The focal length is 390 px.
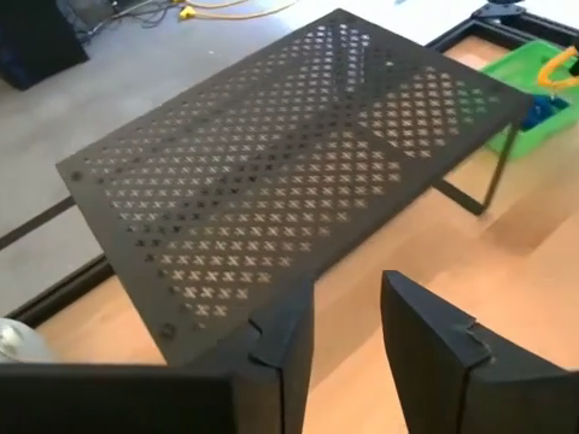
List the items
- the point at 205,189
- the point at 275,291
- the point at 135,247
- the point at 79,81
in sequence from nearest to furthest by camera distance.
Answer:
the point at 275,291 → the point at 135,247 → the point at 205,189 → the point at 79,81

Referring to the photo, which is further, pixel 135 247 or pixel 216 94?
pixel 216 94

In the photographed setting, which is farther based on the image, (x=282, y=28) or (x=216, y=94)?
(x=282, y=28)

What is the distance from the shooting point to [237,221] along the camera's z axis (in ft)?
0.89

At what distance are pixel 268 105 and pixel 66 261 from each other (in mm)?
1489

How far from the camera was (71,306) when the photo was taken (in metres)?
0.43

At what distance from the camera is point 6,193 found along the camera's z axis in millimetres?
1836

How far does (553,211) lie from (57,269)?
5.355 ft

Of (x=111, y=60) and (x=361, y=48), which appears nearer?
(x=361, y=48)

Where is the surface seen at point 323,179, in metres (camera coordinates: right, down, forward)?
(0.025, -0.027, 0.280)

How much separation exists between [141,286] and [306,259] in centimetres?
10.6

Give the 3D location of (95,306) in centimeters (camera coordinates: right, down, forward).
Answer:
(-20.8, 9.7, 42.8)

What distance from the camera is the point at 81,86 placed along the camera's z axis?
2325mm

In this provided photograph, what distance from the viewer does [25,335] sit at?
0.31 metres

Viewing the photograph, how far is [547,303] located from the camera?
348 mm

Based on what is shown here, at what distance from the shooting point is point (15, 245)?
163.4 cm

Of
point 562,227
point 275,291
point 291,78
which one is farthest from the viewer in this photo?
point 562,227

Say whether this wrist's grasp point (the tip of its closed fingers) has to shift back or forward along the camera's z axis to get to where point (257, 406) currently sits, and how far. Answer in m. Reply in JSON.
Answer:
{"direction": "back", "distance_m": 0.066}

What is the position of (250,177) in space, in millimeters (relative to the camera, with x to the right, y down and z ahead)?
(-29, -29, 294)

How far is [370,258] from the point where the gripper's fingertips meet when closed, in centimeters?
30.8

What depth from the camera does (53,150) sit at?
1.99 m

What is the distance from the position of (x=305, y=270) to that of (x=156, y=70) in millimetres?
2392

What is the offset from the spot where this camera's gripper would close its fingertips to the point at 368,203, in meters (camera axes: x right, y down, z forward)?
(0.037, -0.029, 0.151)

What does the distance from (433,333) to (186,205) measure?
0.24 m

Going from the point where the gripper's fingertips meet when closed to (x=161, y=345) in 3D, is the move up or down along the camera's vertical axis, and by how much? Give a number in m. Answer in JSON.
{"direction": "down", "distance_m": 0.053}

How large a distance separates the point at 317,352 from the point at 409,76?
0.854ft

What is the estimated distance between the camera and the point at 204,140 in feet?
1.07
